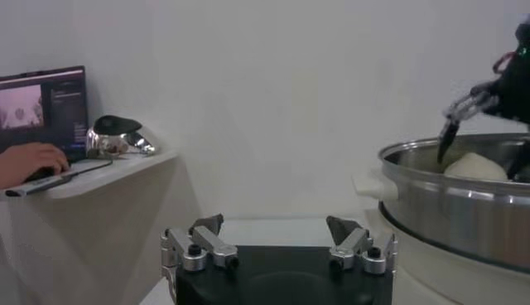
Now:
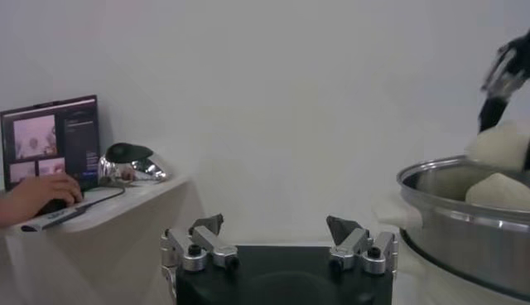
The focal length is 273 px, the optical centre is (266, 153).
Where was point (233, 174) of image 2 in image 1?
[222, 150]
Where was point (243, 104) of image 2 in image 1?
[234, 79]
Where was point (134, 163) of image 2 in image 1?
[123, 136]
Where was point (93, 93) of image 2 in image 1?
[81, 64]
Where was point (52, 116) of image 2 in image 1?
[38, 86]
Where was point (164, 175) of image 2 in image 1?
[153, 149]
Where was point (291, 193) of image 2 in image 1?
[279, 171]
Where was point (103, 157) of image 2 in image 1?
[91, 130]
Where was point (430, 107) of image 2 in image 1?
[419, 89]
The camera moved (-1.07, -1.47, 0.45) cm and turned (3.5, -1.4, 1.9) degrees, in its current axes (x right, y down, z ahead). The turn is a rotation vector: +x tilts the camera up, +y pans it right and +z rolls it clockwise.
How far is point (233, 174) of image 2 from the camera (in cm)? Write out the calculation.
Same point in image 1: (222, 150)
Lens distortion: small
With the camera's turn undone = (222, 150) rotated by (-3.5, 1.4, -1.9) degrees = (229, 168)
Disparity in y = 168 − 174 = -6 px, too small to triangulate
Depth ≈ 74.2 cm
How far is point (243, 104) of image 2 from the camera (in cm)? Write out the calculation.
Same point in image 1: (234, 79)
Lens distortion: small
With the camera's turn undone = (234, 79) rotated by (-3.5, 1.4, -1.9) degrees = (239, 98)
Disparity in y = 98 − 104 = -6 px, too small to triangulate
Depth ≈ 71.7 cm
